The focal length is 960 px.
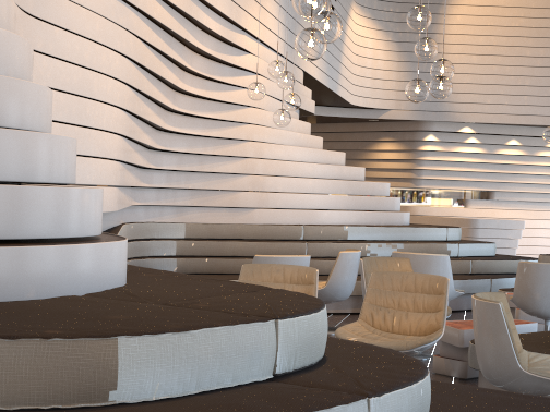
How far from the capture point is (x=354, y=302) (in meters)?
10.2

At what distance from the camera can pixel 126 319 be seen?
8.24 ft

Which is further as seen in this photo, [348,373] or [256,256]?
[256,256]

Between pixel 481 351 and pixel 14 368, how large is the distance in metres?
3.26

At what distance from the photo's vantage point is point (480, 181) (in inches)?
775

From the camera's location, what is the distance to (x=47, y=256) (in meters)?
2.92

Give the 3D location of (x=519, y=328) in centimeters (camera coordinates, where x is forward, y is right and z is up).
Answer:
(702, 179, -90)

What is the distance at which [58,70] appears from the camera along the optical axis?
18.2ft

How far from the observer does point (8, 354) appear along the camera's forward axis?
219 cm

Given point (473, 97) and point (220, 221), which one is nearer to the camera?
point (220, 221)

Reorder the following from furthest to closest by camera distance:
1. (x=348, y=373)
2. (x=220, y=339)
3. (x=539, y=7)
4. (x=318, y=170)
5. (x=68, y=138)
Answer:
(x=539, y=7), (x=318, y=170), (x=68, y=138), (x=348, y=373), (x=220, y=339)

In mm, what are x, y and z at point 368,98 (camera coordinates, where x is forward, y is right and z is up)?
(17810, 1714, 1968)

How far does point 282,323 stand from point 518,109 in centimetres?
1617

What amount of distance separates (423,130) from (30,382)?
16.5 m

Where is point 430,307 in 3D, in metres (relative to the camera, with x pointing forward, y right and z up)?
(6.24, 1.01, -0.66)

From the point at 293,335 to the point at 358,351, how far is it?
1.83 feet

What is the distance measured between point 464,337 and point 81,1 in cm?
336

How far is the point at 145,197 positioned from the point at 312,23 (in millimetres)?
4668

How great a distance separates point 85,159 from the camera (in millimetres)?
5969

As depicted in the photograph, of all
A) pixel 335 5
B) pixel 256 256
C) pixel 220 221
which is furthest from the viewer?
pixel 335 5

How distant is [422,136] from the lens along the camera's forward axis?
60.5ft

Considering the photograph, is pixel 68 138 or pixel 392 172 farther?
pixel 392 172

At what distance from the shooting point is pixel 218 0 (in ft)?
28.7
